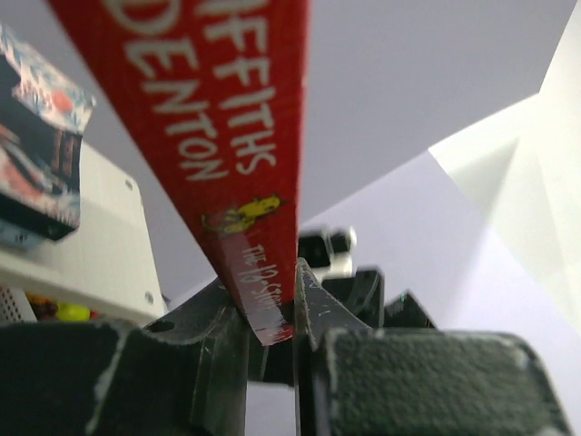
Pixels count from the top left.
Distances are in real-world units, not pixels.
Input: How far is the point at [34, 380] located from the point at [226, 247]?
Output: Around 0.044 metres.
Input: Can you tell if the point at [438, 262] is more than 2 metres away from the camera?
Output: No.
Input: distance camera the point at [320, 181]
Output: Around 0.921 metres.
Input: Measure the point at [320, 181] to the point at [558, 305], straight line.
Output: Around 0.633 metres.
